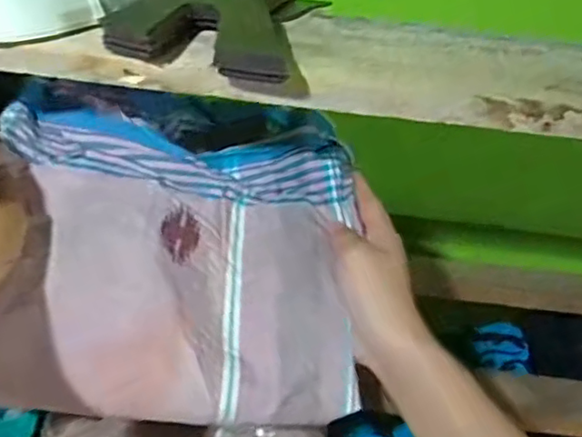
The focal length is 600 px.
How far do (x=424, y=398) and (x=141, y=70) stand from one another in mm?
241

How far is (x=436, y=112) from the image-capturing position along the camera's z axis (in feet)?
1.046

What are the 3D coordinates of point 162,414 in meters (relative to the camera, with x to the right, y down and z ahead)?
(-0.072, 0.112, 0.349)

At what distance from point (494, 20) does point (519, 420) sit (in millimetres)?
389

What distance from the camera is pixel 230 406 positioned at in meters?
0.351

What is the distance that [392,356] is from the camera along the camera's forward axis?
0.351 m

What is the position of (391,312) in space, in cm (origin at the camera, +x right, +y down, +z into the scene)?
(6.1, 5.6, 35.2)

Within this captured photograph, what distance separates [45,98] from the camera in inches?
17.30

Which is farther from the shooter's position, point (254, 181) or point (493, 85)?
point (254, 181)

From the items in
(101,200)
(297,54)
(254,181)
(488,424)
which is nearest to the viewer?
(488,424)

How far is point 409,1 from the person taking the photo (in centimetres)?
67.0

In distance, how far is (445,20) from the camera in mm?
640

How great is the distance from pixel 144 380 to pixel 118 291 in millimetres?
53

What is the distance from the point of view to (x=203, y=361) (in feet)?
1.168

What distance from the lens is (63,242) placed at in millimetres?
365

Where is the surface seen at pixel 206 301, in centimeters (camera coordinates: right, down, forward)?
(-5.1, 5.2, 37.9)

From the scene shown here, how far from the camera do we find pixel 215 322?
0.374 meters

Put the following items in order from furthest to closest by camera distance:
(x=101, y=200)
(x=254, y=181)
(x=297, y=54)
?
(x=254, y=181), (x=101, y=200), (x=297, y=54)

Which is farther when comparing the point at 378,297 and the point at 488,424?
the point at 378,297

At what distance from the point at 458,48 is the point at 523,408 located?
257mm

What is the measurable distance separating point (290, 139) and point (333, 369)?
0.167 m

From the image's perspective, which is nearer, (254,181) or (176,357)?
(176,357)

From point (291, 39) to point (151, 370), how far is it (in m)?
0.215
